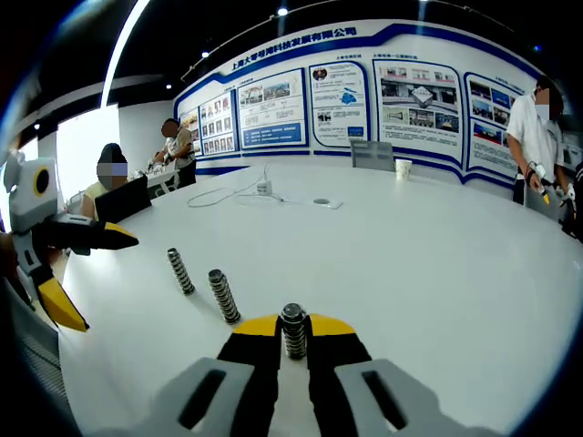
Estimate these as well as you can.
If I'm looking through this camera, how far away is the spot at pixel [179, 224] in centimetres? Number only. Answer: 39
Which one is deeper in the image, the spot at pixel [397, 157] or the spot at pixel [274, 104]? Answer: spot at pixel [274, 104]
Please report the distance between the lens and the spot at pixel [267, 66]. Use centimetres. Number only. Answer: 195
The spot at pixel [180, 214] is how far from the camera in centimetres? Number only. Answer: 45
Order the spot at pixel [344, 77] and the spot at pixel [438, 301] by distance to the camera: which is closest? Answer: spot at pixel [438, 301]
